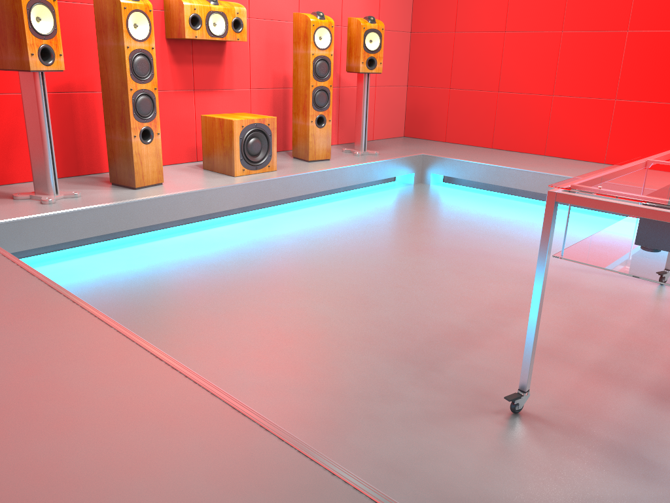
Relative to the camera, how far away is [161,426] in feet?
3.98

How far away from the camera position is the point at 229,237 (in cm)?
333

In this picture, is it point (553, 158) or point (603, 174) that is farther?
point (553, 158)

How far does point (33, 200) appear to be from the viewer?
118 inches

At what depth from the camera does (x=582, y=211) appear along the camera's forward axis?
418cm

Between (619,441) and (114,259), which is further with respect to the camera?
(114,259)

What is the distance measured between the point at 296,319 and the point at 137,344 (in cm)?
85

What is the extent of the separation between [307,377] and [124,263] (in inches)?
55.2

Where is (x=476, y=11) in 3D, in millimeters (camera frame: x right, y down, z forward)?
(1249, -2124, 5139)

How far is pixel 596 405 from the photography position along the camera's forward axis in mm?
1788

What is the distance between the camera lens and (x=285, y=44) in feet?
14.9

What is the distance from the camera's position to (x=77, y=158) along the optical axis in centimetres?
357

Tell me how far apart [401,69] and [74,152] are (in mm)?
3295

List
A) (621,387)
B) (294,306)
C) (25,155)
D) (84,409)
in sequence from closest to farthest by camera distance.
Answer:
(84,409)
(621,387)
(294,306)
(25,155)

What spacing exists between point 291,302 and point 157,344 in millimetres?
605

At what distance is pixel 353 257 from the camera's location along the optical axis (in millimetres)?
3051

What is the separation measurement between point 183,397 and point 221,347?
760 mm

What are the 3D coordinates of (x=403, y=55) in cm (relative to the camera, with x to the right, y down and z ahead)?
(66, -190, 563)

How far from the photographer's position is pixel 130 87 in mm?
3122

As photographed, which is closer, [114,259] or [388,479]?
[388,479]

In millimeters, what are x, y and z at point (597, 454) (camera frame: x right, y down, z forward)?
(705, 547, 1561)

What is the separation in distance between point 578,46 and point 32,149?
4.01 meters

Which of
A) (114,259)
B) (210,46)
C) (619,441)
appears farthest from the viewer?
(210,46)
